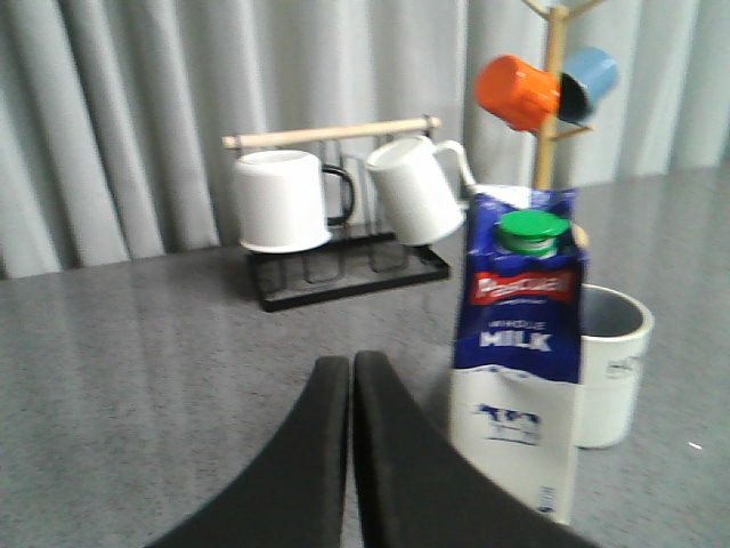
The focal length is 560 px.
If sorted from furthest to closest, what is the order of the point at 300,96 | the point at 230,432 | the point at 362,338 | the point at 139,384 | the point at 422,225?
the point at 300,96, the point at 422,225, the point at 362,338, the point at 139,384, the point at 230,432

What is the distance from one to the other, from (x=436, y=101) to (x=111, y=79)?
426 mm

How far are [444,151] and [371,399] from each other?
20.42 inches

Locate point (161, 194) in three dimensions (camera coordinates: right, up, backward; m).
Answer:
(-0.274, 0.072, -0.755)

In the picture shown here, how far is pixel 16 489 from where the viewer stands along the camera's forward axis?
39.2 centimetres

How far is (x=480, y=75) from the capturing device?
2.217ft

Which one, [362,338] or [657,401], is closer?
[657,401]

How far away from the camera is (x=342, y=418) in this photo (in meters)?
0.09

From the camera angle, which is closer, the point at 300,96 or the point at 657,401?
the point at 657,401

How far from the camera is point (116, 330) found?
1.908 feet

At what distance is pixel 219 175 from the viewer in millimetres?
769

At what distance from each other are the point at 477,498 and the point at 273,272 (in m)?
0.63

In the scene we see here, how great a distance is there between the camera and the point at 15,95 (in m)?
0.65

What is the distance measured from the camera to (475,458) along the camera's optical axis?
35.1cm

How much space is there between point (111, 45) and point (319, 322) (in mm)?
411

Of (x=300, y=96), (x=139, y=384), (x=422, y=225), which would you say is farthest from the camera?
(x=300, y=96)

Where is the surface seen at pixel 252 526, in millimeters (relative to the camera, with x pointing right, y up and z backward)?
(-12, -30, -61)

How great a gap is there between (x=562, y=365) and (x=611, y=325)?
0.15 m

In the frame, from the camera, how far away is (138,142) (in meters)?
0.71

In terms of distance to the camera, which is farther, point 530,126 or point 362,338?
point 530,126

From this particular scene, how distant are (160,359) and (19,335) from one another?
16.5 centimetres

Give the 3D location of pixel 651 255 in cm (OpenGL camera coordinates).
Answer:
(34.5, -0.8, -67.9)

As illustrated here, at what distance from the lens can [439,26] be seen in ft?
2.53
